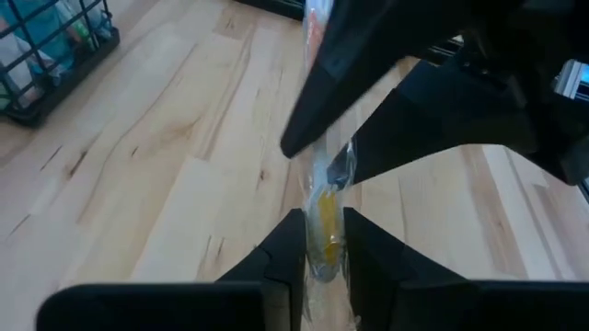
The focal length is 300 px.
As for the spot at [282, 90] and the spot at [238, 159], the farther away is the spot at [282, 90].
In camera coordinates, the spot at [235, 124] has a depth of 0.316 m.
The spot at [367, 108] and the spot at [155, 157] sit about 0.261 m from each other.
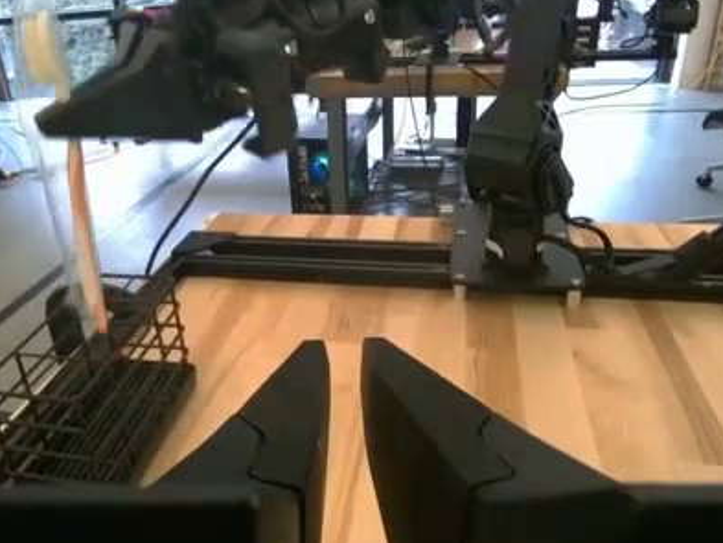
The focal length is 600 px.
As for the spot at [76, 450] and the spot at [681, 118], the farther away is the spot at [681, 118].
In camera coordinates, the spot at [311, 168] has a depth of 2.542 m.
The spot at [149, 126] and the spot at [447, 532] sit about 0.287 m from each other.
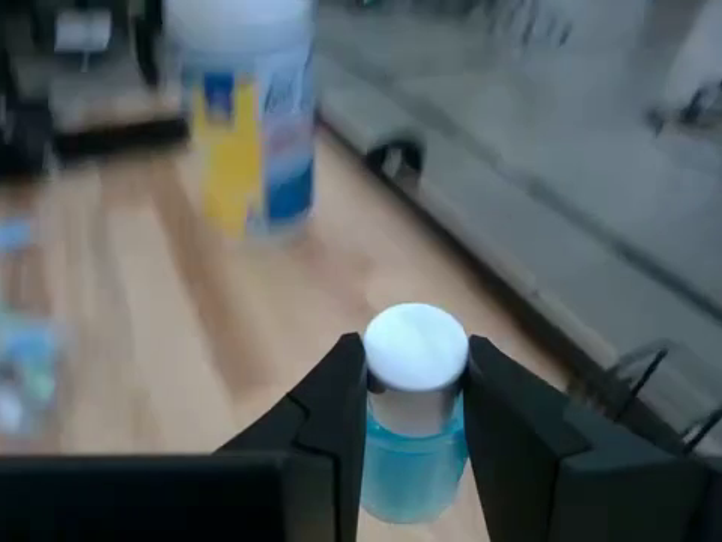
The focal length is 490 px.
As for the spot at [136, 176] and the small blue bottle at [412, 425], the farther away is the spot at [136, 176].
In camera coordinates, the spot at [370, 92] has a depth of 2.968 m.
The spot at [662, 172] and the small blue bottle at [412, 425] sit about 2.749 m from each other.
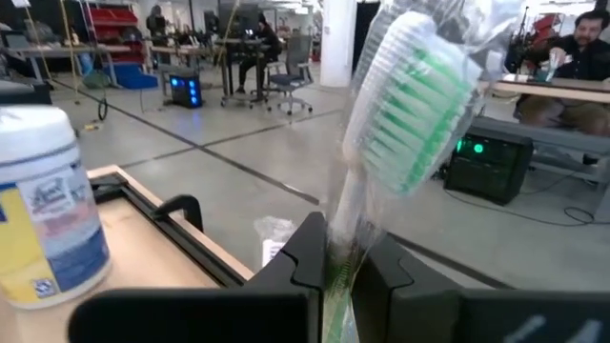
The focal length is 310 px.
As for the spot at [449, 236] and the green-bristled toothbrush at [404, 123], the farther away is the spot at [449, 236].
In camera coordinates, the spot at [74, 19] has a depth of 5.178 m.
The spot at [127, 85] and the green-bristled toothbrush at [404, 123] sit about 6.665 m from each other.
